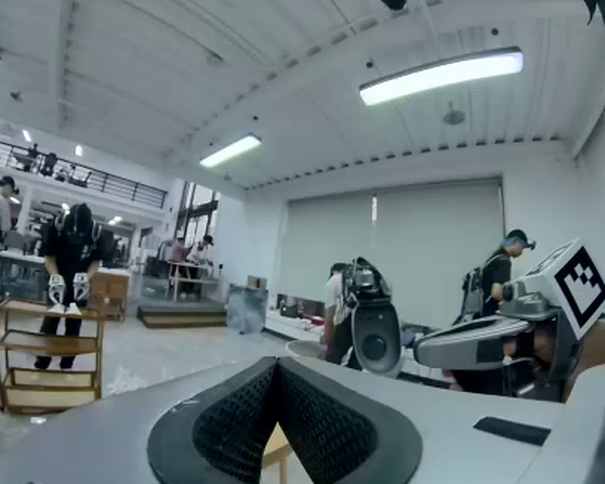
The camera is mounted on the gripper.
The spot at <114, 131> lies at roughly 8 feet from the camera.
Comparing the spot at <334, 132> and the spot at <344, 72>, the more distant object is the spot at <334, 132>.
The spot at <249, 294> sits 12 feet from the camera.
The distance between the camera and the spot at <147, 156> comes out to 10 feet.
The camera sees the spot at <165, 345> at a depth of 7 feet.
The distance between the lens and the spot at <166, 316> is 10 feet.
